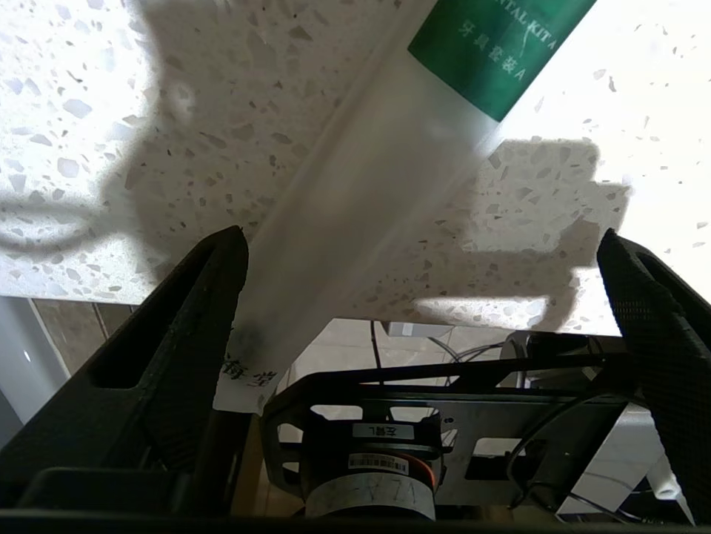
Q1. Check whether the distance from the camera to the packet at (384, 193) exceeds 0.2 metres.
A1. no

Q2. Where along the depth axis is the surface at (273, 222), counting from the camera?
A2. Somewhere near 13.3 centimetres.

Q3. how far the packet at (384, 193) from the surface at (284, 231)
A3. Looks like 3.0 centimetres.

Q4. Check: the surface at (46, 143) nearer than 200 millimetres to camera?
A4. yes

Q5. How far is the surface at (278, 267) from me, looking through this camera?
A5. It's roughly 13.5 centimetres from the lens.

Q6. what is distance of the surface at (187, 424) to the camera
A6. That's 9.3 centimetres.

